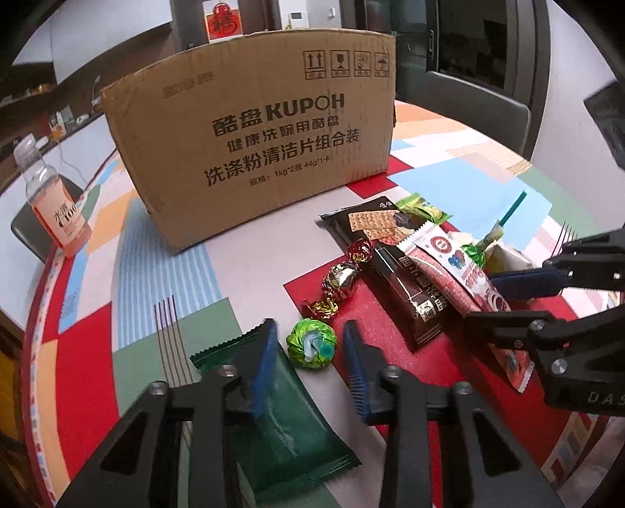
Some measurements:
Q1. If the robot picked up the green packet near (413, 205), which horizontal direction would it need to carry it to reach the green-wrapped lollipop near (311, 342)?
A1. left

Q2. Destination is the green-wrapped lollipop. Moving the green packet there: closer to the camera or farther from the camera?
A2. closer

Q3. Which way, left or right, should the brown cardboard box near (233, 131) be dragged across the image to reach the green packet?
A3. right

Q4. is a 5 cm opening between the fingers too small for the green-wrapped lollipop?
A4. No.

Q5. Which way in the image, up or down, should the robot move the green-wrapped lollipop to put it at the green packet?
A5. up

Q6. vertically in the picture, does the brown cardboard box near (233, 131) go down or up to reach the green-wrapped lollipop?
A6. down

